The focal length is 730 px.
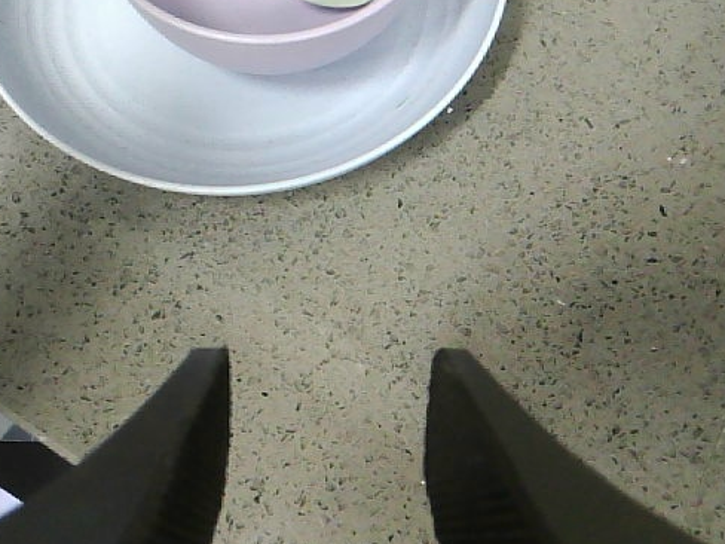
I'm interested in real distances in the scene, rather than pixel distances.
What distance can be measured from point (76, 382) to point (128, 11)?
0.158 metres

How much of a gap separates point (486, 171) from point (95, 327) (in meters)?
0.161

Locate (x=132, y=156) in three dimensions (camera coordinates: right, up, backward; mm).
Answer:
(-87, 44, -273)

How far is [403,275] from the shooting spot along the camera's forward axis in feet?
0.909

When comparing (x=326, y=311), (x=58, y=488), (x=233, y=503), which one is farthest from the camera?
(x=326, y=311)

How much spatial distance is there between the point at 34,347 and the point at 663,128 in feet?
0.846

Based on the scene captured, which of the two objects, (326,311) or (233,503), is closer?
(233,503)

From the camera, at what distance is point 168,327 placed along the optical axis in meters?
0.269

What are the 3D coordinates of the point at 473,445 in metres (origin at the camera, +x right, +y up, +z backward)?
(0.014, -0.022, -0.095)

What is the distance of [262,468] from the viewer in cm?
25.4

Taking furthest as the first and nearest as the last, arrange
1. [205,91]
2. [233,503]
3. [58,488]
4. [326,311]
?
[205,91] → [326,311] → [233,503] → [58,488]

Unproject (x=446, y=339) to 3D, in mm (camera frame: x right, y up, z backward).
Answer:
(30, -24, -269)

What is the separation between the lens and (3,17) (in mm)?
286

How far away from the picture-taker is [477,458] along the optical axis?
0.307 feet

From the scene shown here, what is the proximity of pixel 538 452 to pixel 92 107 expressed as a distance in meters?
0.249

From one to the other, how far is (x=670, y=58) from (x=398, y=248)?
0.479ft

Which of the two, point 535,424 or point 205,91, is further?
point 205,91

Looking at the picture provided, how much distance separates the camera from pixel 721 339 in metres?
0.272

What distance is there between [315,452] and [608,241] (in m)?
0.134

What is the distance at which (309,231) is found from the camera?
0.927 ft

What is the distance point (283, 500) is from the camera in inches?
9.90

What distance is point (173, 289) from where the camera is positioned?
27.4cm
